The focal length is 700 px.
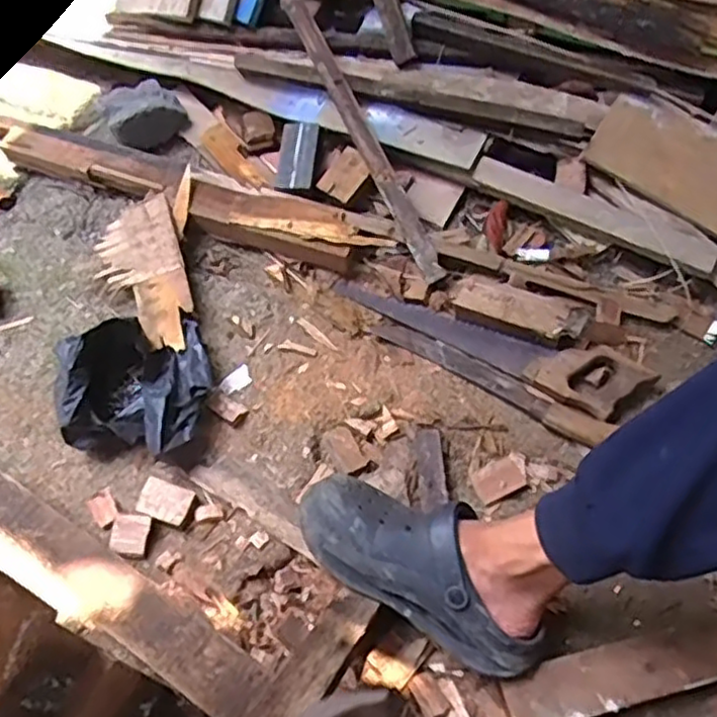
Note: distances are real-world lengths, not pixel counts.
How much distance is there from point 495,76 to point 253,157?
1.248 ft

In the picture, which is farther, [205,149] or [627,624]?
[205,149]

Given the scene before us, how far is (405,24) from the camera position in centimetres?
103.9

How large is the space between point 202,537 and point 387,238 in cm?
45.0

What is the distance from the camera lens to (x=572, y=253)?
3.161 ft

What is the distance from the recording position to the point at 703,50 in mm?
998

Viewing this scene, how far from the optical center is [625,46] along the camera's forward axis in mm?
1014

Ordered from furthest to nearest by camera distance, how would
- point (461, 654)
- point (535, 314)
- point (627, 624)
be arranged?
point (535, 314)
point (627, 624)
point (461, 654)

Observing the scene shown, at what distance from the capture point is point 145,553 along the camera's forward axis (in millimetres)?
758

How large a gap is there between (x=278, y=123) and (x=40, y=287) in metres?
0.414

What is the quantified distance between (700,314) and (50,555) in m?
0.843

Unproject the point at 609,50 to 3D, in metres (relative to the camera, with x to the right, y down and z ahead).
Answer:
(0.367, -0.451, 1.016)

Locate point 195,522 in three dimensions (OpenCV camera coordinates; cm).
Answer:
(-18.1, 18.2, 78.1)

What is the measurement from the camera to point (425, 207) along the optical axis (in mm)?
1012

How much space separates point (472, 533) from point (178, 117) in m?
0.762

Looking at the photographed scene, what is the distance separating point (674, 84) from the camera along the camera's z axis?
100.8 centimetres

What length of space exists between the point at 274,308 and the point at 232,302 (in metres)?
0.058

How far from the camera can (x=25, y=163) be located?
1.044 meters

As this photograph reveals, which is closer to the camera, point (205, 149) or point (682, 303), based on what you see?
point (682, 303)

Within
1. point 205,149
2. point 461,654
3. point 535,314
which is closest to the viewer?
point 461,654

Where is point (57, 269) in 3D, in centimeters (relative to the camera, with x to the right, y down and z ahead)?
(-41.5, -12.3, 96.2)

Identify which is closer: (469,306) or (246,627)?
(246,627)

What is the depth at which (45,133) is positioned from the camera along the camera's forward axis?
3.375 ft
